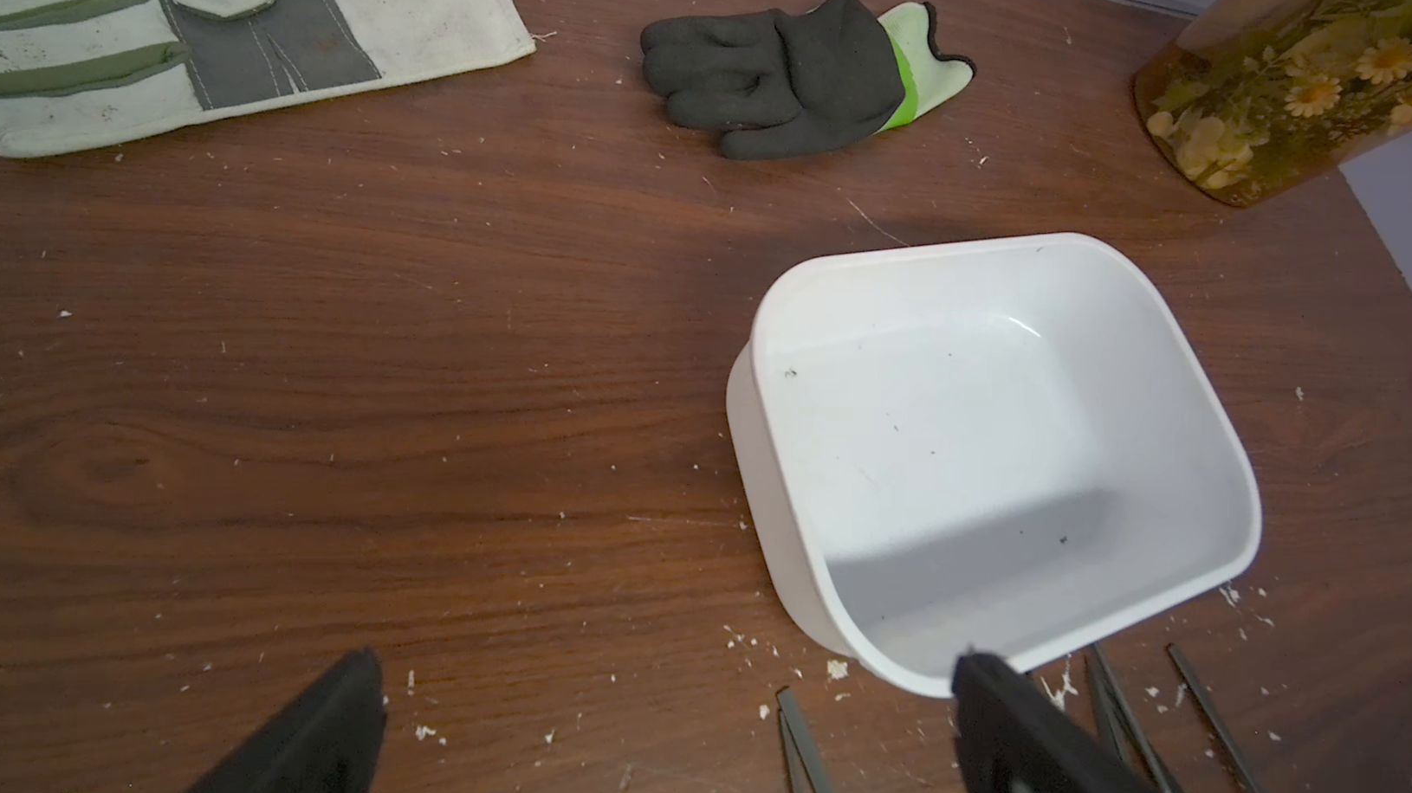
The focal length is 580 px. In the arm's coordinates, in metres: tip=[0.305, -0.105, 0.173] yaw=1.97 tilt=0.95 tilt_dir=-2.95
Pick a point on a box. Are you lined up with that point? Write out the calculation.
Box: at (980, 453)
Going straight down, the gripper lands at: (548, 649)
Error right in the picture ≈ 0.222 m
Error up in the picture ≈ 0.087 m
Picture right, in the arm's axes = (cos(yaw), sin(yaw)) = (cos(1.97), sin(1.97)) = (-0.389, 0.921)
Picture up, in the arm's axes = (-sin(yaw), cos(yaw)) = (-0.921, -0.389)
Move = error right × picture right + error up × picture up = 0.222 × (-0.389, 0.921) + 0.087 × (-0.921, -0.389) = (-0.166, 0.171) m
Goal = tip + move = (0.305, -0.105) + (-0.166, 0.171) = (0.139, 0.066) m
Length of the move = √((-0.166)² + 0.171²) = 0.238 m
Lined up (within 0.02 m)? 0.238 ≥ 0.02, so no
